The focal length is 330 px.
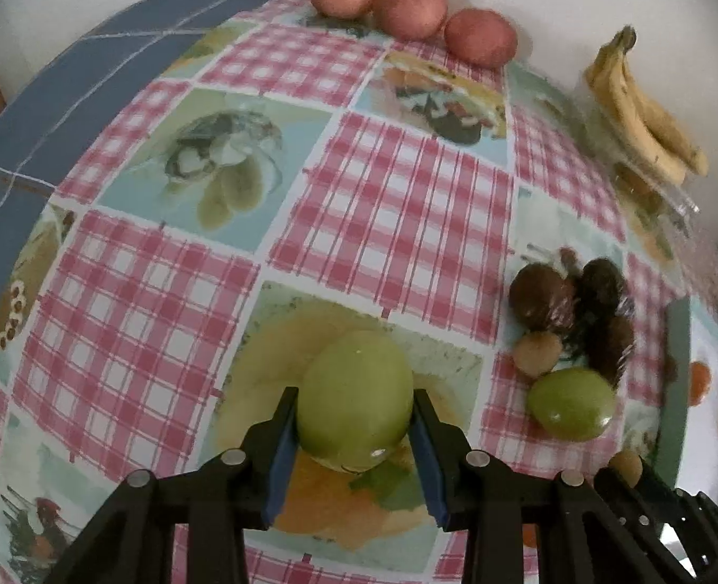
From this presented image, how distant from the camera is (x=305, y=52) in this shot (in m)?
0.22

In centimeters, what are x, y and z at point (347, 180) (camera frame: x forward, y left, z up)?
(17.4, 0.6, 6.2)

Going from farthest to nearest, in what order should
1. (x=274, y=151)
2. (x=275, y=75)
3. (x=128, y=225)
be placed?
(x=275, y=75) > (x=274, y=151) > (x=128, y=225)

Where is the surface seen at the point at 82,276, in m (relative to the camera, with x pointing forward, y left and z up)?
(0.127, 0.148, 0.011)

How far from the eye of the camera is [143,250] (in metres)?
0.14

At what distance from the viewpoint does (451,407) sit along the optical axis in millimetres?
141

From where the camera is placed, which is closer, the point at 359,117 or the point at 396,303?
the point at 396,303

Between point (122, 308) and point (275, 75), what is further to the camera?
point (275, 75)

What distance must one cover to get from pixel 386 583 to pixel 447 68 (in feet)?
1.25

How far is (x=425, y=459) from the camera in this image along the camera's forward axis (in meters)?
0.08

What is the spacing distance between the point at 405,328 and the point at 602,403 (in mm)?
109

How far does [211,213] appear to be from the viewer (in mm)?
153

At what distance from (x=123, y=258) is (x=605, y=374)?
27.1 cm

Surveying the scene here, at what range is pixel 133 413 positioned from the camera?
0.11 m

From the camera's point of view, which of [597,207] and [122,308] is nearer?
[122,308]

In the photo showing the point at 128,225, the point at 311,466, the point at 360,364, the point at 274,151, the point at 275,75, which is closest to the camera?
the point at 360,364

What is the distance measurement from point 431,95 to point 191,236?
0.20 m

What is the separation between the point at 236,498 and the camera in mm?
59

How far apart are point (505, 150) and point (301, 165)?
14.9 centimetres

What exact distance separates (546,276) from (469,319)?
4.7 centimetres

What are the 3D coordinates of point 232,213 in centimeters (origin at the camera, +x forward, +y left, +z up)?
(15.5, 6.5, 4.1)

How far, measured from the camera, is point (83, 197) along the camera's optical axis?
142mm

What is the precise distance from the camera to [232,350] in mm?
132
